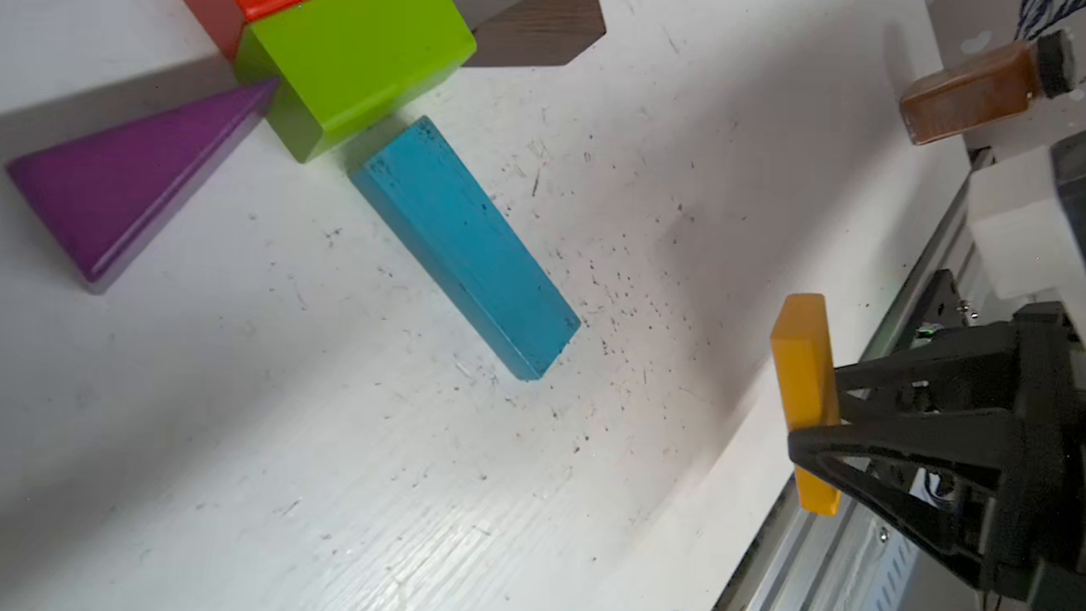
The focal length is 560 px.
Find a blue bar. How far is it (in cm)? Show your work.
Position in the image: (464, 243)
Opposite edges: (427, 273), (502, 215)
Apparent size = √((502 − 427)² + (273 − 215)²) = 95 px
Real size ≈ 3.2 cm
Depth = focal length × real size ÷ apparent size = 560 × 3.2 ÷ 95 = 18.9 cm
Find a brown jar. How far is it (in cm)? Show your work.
Position in the image: (969, 94)
Opposite edges: (977, 56), (1000, 119)
Apparent size = √((1000 − 977)² + (119 − 56)²) = 67 px
Real size ≈ 4.9 cm
Depth = focal length × real size ÷ apparent size = 560 × 4.9 ÷ 67 = 41.0 cm
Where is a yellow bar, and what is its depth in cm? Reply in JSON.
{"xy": [803, 371], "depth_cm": 21.5}
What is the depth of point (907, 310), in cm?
44.5
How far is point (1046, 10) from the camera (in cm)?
52.8
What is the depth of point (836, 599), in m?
0.339
